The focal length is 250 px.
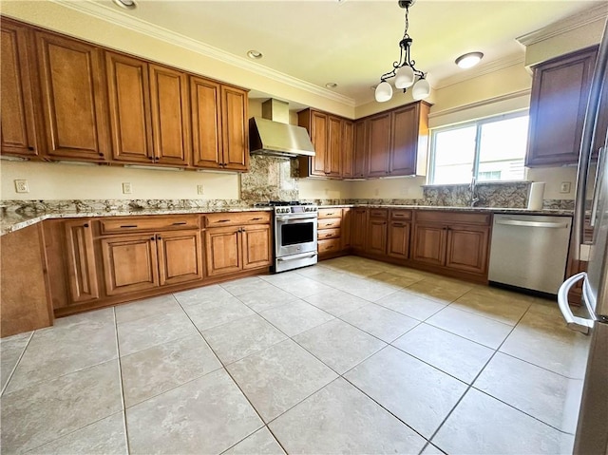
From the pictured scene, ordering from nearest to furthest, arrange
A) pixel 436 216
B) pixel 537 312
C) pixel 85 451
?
pixel 85 451 < pixel 537 312 < pixel 436 216

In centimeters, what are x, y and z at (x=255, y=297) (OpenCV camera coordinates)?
(-51, 73, 259)

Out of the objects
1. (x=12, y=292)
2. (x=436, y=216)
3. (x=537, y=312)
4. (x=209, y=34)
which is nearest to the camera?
(x=12, y=292)

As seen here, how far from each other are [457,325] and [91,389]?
250 cm

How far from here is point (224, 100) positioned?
3109 millimetres

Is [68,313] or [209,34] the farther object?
[209,34]

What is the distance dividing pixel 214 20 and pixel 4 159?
7.58 ft

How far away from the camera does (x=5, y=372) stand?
1475 millimetres

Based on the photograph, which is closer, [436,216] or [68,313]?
[68,313]

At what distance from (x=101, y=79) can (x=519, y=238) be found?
455 centimetres

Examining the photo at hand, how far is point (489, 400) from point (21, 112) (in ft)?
12.7

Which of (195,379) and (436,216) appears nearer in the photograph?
(195,379)

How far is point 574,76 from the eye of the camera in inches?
97.4

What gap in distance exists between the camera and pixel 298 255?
3.64 meters

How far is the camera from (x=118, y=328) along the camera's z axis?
1994mm

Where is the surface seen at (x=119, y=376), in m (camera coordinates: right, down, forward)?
(-1.08, 0.87, 1.46)

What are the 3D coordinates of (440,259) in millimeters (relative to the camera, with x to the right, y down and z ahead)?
(1834, 435, 3350)

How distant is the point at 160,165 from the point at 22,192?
1164 millimetres

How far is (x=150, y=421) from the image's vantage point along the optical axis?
1159 mm

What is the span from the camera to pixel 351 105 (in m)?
4.60

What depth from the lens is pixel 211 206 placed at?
11.1 ft

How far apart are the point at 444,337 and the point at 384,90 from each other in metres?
2.28

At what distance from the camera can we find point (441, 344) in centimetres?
177
